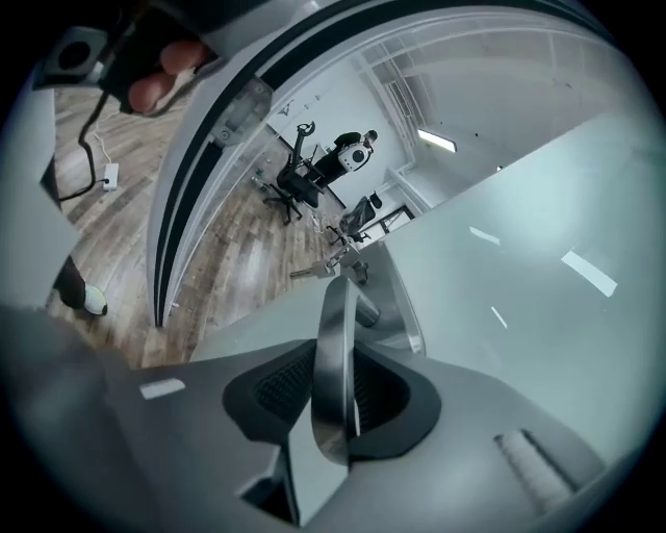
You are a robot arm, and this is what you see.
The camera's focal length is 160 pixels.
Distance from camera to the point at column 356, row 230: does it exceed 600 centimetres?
no

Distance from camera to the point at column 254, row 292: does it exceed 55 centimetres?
yes

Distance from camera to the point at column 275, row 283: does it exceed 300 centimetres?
no

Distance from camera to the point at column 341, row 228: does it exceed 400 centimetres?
no

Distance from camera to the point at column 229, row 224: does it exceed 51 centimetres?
yes

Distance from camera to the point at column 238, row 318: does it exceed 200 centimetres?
no

